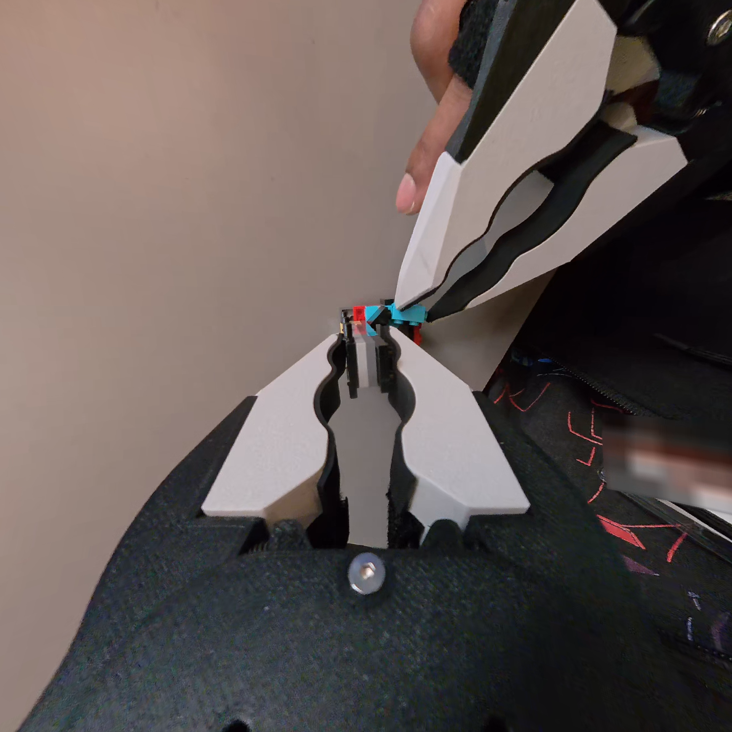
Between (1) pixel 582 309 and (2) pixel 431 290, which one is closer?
(2) pixel 431 290

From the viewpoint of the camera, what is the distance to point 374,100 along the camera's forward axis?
0.167 meters

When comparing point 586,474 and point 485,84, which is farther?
point 586,474

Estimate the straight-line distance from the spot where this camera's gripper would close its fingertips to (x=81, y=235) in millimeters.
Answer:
153

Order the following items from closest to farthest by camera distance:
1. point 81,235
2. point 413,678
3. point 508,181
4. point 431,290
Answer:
point 413,678 → point 508,181 → point 431,290 → point 81,235

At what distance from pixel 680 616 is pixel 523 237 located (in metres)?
0.186

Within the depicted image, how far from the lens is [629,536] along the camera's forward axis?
165 millimetres

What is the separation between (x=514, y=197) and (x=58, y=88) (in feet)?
0.798

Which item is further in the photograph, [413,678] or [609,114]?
[609,114]

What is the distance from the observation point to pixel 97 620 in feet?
0.159

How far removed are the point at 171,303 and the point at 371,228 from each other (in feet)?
0.398

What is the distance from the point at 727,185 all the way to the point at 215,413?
1.272 feet

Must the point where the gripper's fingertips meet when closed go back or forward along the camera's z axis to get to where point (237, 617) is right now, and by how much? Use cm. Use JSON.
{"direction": "back", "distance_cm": 10.7}

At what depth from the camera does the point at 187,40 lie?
0.479ft

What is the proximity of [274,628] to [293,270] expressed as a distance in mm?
167

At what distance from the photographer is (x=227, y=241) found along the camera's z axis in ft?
0.555

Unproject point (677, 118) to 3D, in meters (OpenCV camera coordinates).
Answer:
(0.097, -0.077, 0.095)

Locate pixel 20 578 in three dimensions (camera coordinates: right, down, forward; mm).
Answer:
(-211, 130, 188)

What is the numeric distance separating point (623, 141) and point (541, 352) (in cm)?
13.6

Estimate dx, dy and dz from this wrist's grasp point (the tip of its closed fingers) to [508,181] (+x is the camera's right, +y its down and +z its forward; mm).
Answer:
(46, -43, -53)

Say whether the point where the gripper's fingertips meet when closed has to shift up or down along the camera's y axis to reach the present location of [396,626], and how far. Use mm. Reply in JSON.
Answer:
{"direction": "down", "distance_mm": 54}

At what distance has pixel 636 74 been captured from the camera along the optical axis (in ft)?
0.332

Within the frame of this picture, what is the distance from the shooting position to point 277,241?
0.174 metres

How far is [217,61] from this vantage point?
0.493 ft

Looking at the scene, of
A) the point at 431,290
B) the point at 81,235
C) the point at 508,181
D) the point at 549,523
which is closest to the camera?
the point at 549,523

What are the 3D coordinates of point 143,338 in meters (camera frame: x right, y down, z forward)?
(-0.124, -0.015, 0.172)

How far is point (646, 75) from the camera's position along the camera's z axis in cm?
10.2
